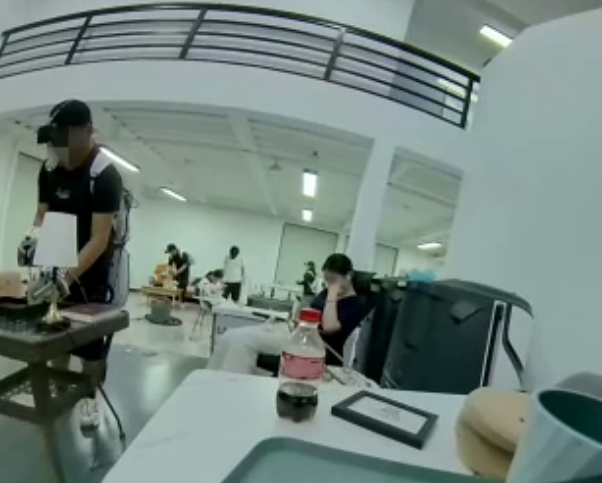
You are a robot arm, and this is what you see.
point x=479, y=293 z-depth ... 45.6 inches.
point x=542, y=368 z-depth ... 43.9 inches.
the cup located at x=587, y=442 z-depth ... 2.2 inches.
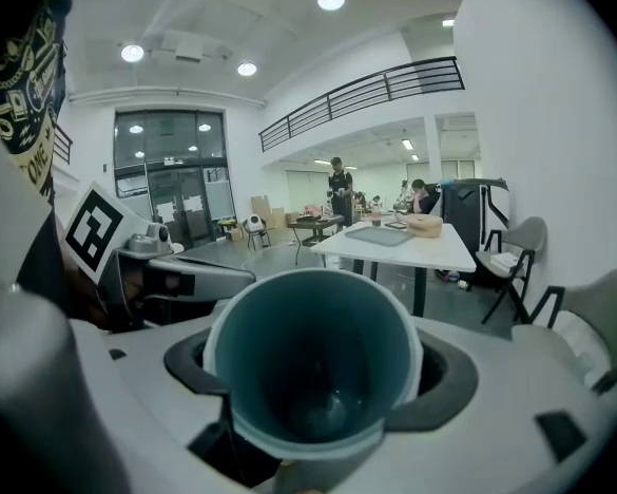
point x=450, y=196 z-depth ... 48.5 inches.
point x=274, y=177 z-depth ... 237.3 inches.
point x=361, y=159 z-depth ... 222.8 inches.
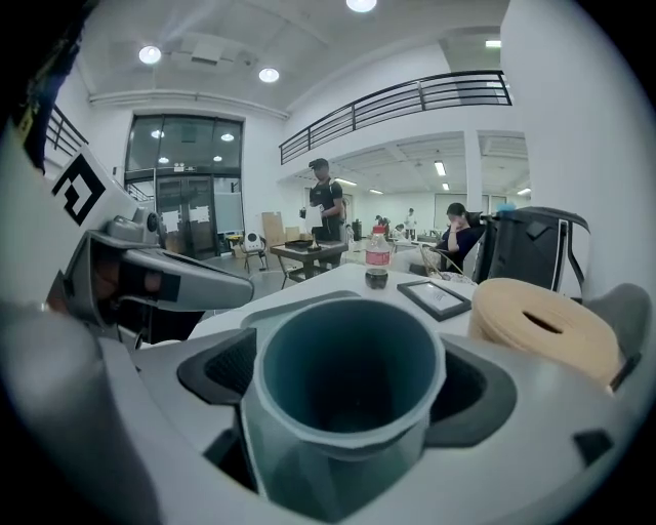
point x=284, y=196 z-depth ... 207.8 inches.
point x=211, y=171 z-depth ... 141.4 inches.
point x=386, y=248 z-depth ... 14.4 inches.
